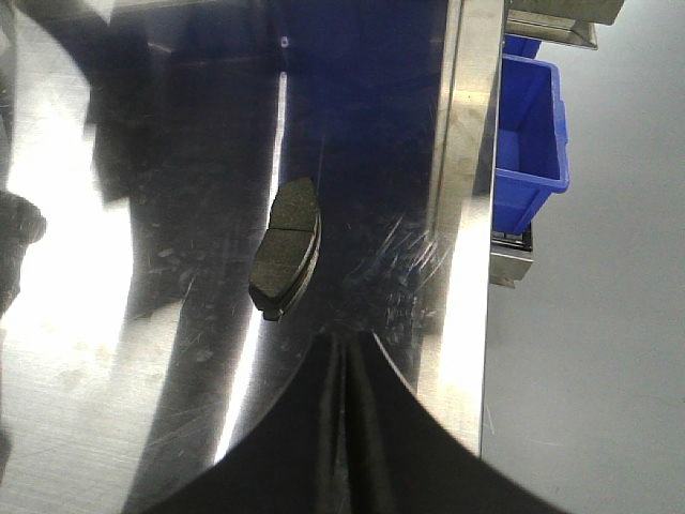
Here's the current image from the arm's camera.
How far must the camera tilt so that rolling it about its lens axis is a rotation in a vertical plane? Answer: Approximately 56 degrees
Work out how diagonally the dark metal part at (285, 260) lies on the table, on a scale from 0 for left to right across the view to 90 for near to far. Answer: Approximately 79 degrees
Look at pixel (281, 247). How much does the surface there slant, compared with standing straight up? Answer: Approximately 89 degrees
